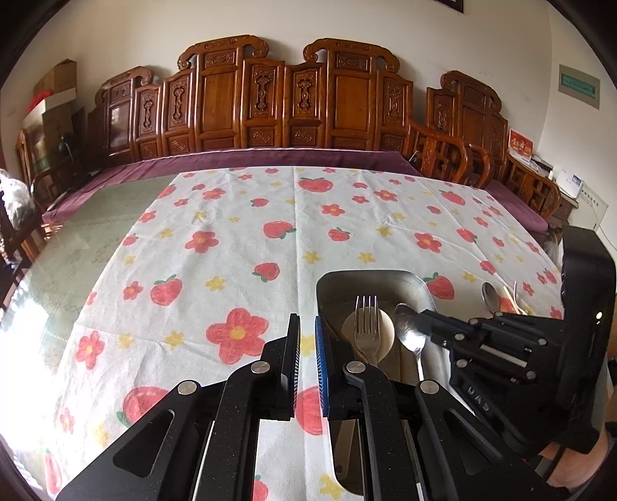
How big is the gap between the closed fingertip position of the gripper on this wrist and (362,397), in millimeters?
68

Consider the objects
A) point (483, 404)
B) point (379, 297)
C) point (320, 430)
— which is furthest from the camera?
point (379, 297)

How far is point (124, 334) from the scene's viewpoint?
0.714 ft

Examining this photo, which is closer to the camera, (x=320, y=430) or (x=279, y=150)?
(x=320, y=430)

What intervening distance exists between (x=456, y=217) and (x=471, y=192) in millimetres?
262

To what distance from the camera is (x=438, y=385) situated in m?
0.064

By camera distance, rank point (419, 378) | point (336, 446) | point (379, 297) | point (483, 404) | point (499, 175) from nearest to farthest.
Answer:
point (483, 404) < point (336, 446) < point (419, 378) < point (379, 297) < point (499, 175)

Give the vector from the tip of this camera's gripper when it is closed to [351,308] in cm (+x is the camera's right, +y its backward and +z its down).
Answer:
(5.0, -13.5, 1.9)

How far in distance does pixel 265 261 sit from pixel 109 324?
24.2cm

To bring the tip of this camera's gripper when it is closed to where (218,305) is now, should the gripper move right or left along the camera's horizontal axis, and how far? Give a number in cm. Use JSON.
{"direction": "left", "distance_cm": 10.7}

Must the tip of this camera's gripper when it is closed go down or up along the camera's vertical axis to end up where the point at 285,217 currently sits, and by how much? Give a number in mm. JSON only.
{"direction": "up", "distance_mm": 113}

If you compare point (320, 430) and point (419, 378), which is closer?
point (320, 430)

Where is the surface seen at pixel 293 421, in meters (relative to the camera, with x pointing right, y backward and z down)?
(-0.013, -0.177, 0.142)

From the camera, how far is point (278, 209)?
0.430 metres

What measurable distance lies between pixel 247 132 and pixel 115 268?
1.037 m

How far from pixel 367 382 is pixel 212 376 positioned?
189 millimetres

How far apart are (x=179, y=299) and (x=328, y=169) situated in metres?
0.492

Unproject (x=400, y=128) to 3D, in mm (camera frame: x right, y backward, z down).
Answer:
(503, -1075, -727)

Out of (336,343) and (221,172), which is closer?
(336,343)

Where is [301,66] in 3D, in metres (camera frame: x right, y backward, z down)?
(-0.035, -0.911, -1.003)

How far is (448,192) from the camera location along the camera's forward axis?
0.571 meters

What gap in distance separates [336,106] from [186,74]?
33.78 inches

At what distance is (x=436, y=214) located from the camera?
1.522 feet

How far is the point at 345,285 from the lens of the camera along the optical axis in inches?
9.91

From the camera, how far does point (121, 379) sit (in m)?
0.176

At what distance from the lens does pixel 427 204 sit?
49.3 centimetres

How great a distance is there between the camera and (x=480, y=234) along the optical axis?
16.54 inches
